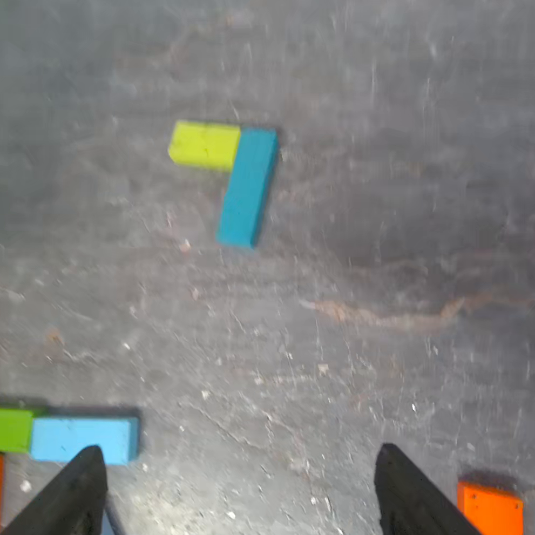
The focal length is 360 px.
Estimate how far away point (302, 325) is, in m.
0.27
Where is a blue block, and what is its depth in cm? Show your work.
Location: (258, 142)
Endpoints: (233, 245), (263, 130)
Size in the image = sqrt((263 - 233)**2 + (245 - 130)**2) = 119 px
True size ~ 9.1 cm
Distance = focal length * true size / size in the image = 360 * 9.1 / 119 = 27.5 cm
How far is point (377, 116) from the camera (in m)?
0.29
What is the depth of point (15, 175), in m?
0.37
